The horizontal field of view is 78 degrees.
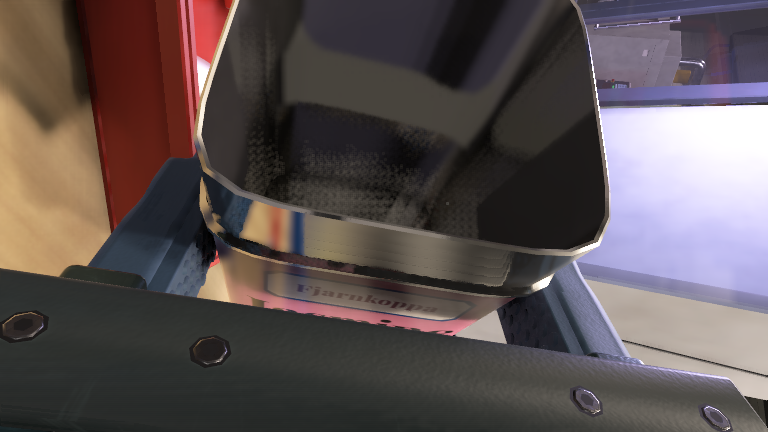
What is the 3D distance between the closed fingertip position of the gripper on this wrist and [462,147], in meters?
0.037

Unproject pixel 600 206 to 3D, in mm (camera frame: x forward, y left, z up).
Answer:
(86, -39, 2)

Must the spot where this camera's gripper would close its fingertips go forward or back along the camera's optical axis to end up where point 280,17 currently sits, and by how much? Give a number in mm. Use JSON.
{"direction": "back", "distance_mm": 29}

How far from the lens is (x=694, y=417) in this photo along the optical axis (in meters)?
0.068

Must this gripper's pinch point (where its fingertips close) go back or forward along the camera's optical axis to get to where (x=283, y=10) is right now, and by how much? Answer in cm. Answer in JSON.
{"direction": "back", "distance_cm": 3.0}

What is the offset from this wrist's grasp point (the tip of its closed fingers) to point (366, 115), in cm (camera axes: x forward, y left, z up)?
(1.1, 0.1, 2.1)

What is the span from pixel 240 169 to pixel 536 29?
0.276ft

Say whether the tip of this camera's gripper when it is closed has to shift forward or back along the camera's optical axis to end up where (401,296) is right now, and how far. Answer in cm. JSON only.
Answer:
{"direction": "back", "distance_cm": 5.0}

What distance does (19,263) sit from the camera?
7.73 inches

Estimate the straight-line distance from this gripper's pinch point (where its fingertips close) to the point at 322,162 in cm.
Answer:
4.5

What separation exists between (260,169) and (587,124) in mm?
110

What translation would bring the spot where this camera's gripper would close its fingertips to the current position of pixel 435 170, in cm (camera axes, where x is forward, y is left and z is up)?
(3.3, -2.5, 0.4)

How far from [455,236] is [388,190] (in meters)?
0.132

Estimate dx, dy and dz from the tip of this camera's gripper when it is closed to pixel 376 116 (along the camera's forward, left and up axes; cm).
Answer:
(1.1, -0.2, 2.1)

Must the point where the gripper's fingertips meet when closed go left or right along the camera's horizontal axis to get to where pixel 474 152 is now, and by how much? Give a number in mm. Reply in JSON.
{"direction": "right", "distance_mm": 36}

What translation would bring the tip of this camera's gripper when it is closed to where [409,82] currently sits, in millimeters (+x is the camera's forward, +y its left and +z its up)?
(-5, -13, 28)

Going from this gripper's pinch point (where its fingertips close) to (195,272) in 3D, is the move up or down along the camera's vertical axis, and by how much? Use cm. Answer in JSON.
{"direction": "down", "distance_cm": 2.5}

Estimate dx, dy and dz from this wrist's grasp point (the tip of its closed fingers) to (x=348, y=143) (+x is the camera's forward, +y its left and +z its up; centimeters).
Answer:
(2.6, 0.8, 1.4)

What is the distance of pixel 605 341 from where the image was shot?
9.6 cm

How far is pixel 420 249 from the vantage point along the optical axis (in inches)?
3.12
